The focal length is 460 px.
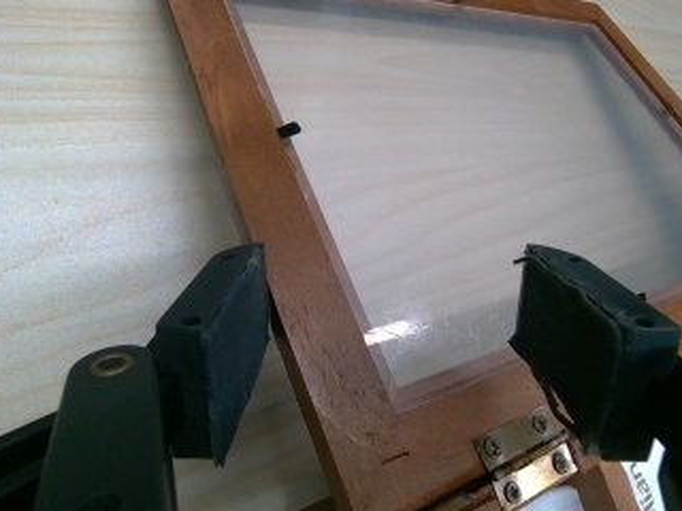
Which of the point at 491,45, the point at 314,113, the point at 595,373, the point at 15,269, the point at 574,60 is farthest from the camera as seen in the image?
the point at 574,60

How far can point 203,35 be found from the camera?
138 millimetres

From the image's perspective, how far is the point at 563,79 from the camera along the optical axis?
260 millimetres

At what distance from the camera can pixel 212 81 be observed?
0.423 feet

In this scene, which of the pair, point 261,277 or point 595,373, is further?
point 261,277

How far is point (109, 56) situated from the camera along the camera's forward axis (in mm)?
149

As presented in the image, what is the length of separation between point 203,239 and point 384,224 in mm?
65

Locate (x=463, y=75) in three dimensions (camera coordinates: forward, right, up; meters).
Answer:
(0.222, 0.059, 0.087)

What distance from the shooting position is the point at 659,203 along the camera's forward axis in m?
0.26

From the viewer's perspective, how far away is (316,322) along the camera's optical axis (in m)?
0.10

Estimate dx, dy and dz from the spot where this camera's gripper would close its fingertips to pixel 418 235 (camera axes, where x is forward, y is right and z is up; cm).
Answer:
(6.3, 1.6, 1.5)

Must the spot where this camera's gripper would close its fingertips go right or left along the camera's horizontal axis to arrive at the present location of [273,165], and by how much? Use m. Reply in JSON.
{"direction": "left", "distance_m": 0.031}

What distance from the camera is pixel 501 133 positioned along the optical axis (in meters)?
0.22

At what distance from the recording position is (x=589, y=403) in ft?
0.24

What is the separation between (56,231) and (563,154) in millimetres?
225

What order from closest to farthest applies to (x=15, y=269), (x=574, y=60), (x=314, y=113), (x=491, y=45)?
(x=15, y=269) → (x=314, y=113) → (x=491, y=45) → (x=574, y=60)

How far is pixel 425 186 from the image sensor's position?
0.611 feet

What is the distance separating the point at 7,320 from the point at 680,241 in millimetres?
305

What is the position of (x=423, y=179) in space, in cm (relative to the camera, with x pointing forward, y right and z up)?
(18.7, 3.3, 3.1)

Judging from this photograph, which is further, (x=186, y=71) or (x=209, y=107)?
(x=186, y=71)

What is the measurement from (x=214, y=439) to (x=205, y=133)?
4.39 inches

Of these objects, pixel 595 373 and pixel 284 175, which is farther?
pixel 284 175

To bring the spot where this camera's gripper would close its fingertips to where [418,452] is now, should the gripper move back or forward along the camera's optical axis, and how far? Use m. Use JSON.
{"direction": "back", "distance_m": 0.019}

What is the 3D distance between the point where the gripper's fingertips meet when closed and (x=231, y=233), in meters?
0.06

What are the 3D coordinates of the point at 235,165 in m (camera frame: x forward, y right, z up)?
(0.118, -0.026, 0.023)

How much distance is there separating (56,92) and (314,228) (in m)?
0.09

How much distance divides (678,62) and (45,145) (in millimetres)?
412
